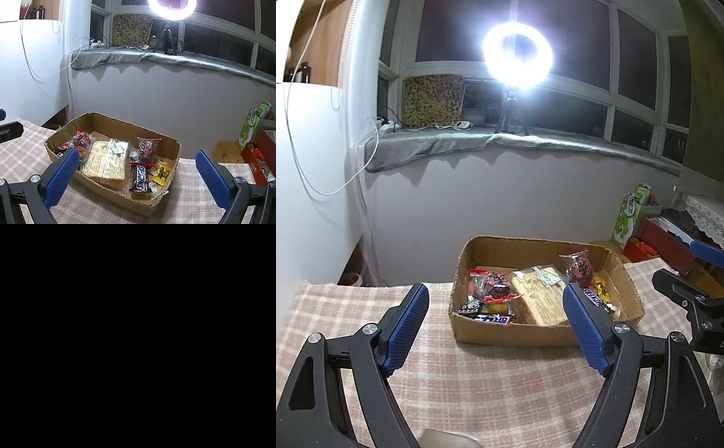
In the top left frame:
**Question:** Say which is nearer to the lens: the green carton at pixel 250,128 or the shallow cardboard box at pixel 112,196. Format: JSON
**Answer:** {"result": "shallow cardboard box"}

**Question:** Which one's nearer, the spot at pixel 86,126 or the yellow sachet at pixel 162,174? Format: JSON
**Answer:** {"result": "yellow sachet at pixel 162,174"}

**Question:** Looking at this photo, is the spot at pixel 230,179 farther from the camera than the spot at pixel 163,153? Format: JSON
**Answer:** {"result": false}

**Question:** How far into the scene is the spot at pixel 67,2, counting from the camera, in cm? Format: JSON
**Answer:** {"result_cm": 54.2}

**Question:** Of the spot at pixel 104,221 and the spot at pixel 247,90, which is a longer way from the camera? Format: JSON
**Answer:** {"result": "spot at pixel 247,90"}

**Question:** Can you tell how far the spot at pixel 93,15 is from the camera, in cm? Format: JSON
**Answer:** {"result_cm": 98.5}

**Question:** Estimate how far the spot at pixel 163,153 lies from the yellow sachet at pixel 162,174 in the physical scene. Answer in cm. Format: JSON
**Answer:** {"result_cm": 6.2}

